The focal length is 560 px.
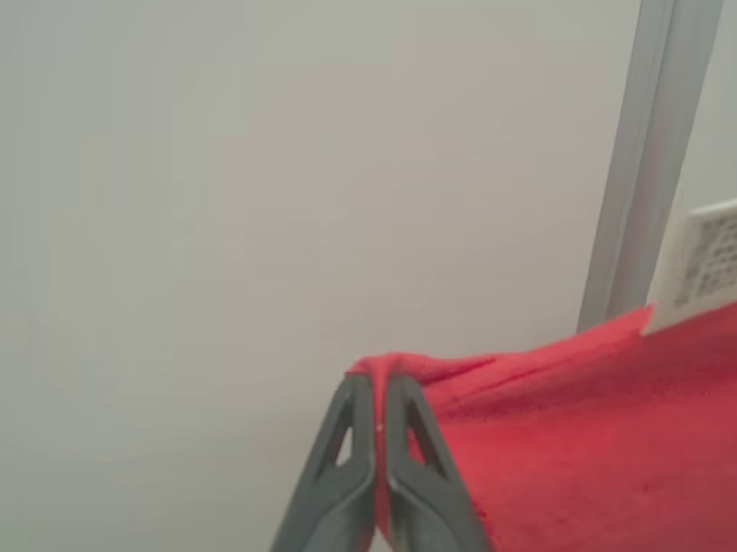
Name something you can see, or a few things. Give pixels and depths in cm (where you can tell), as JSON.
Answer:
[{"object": "post", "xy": [655, 122]}, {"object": "pale wall", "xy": [3, 202], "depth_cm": 28.1}]

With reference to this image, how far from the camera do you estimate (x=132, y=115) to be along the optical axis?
0.297 m

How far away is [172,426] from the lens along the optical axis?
0.348m

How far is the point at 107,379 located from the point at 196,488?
99 millimetres

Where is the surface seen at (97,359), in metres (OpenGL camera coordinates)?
(-0.154, -0.048, -0.320)

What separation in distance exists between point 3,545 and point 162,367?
0.150 meters

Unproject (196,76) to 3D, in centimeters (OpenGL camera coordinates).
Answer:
(-8.7, 10.1, -30.3)

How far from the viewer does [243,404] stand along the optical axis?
1.196 ft

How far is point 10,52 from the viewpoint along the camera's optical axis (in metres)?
0.266

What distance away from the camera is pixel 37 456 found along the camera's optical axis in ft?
1.046

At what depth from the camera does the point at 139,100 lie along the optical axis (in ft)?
0.973

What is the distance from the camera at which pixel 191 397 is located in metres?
0.350

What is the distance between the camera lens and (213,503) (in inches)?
14.75
